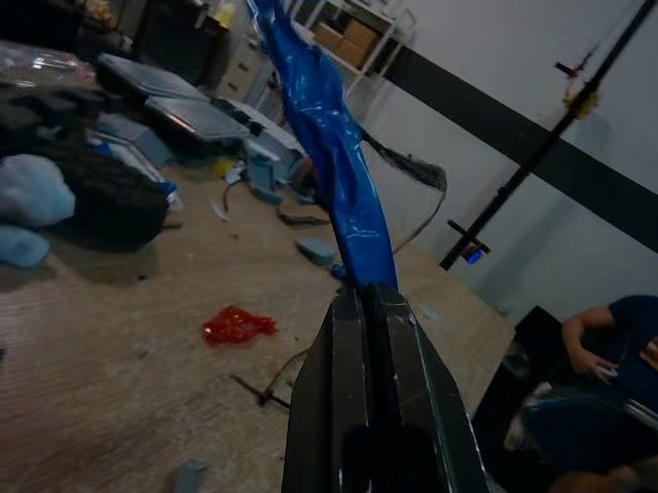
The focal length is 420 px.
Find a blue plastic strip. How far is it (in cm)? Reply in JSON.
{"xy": [319, 117], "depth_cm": 13.2}
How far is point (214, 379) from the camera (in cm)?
26.2
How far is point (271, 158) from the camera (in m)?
0.612
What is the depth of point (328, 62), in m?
0.147
